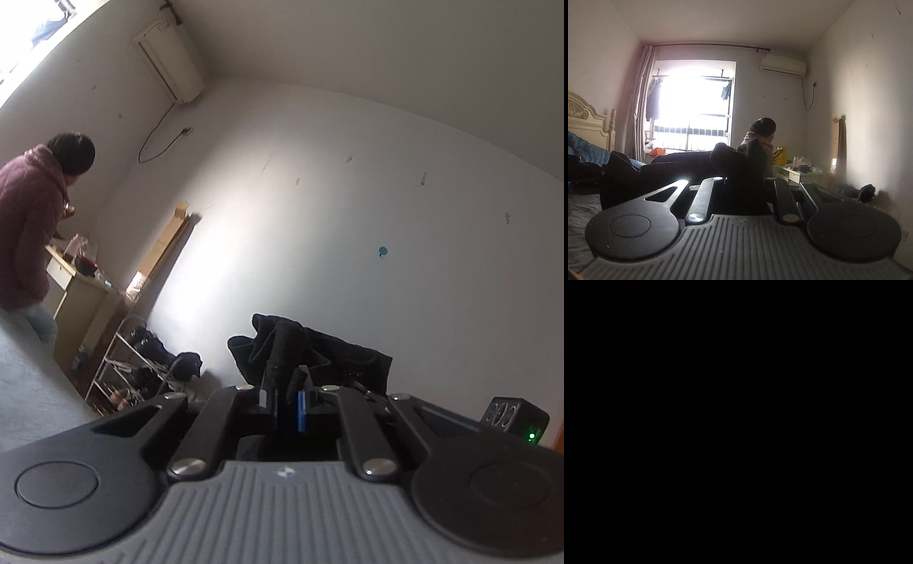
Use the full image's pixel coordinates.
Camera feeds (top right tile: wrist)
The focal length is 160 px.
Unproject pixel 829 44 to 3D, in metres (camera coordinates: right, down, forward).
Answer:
(1.128, -1.156, 1.641)

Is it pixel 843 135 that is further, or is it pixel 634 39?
pixel 634 39

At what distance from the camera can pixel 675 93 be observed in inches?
108.34

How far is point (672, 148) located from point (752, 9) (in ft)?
8.444

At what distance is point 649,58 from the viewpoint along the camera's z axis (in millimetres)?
2246

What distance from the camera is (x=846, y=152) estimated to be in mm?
1384

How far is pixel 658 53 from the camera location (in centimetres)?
233.2

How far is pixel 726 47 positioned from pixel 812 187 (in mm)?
2753

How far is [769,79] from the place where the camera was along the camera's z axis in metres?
2.388

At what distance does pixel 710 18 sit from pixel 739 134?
1.751 meters

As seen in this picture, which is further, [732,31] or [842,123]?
[732,31]

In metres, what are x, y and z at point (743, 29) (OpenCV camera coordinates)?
(0.003, -1.532, 2.010)

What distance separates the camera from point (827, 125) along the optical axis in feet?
5.772

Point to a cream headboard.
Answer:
(583, 120)

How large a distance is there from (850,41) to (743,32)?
4.956ft

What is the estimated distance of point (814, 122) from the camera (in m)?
2.049

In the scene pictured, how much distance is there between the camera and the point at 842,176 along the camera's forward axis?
139.3 centimetres

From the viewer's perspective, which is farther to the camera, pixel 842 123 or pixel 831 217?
pixel 842 123
